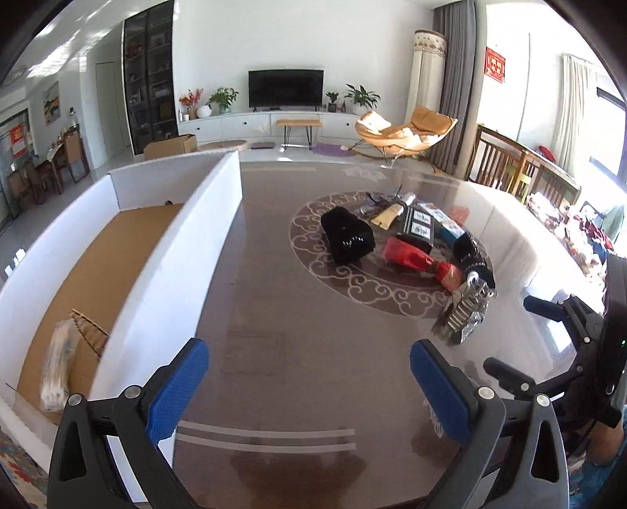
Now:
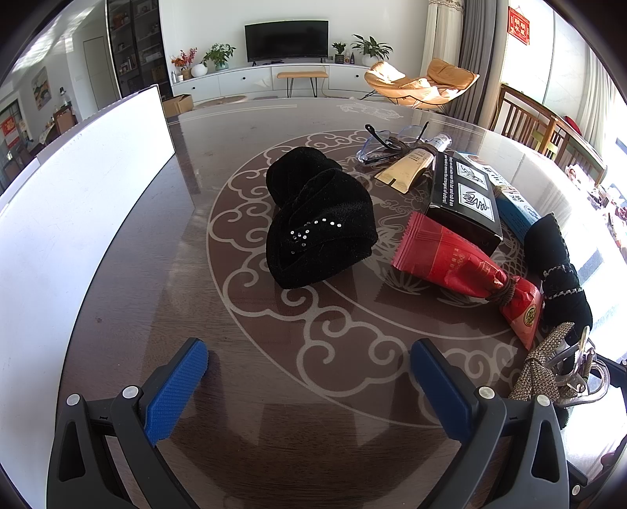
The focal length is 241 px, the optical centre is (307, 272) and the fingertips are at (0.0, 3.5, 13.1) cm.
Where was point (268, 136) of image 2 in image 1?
[304, 194]
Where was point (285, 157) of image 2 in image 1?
[330, 212]
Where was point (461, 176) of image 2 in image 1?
[415, 218]
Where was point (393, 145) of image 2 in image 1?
[380, 202]
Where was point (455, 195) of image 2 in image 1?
[410, 228]
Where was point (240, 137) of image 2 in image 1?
[286, 194]
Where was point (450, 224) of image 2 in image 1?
[407, 241]
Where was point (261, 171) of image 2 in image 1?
[309, 216]
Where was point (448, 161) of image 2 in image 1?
[409, 211]
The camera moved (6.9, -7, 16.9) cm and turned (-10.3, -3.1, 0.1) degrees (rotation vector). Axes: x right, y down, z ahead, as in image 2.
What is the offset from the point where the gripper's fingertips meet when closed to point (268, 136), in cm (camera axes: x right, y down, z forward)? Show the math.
In image 1: (304, 194)
Lens distortion: too large to triangulate
Depth ≈ 26.6 cm
Right of the camera ≈ -4.9 cm
Down from the camera ≈ -17.2 cm
From the fingertips = (right, down, depth) - fingertips = (-4.9, -17.2, 26.6) - (0.0, 3.5, 13.1) = (-4.9, -20.7, 13.5) cm
Between the fingers? no
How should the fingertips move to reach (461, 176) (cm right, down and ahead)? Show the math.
In image 1: (415, 218)
Lens distortion: too large to triangulate
Depth ≈ 16.0 cm
Right of the camera ≈ 12.9 cm
Down from the camera ≈ -8.1 cm
From the fingertips = (right, down, depth) - fingertips = (12.9, -8.1, 16.0) - (0.0, 3.5, 13.1) = (12.9, -11.6, 2.9) cm
Between the fingers? no
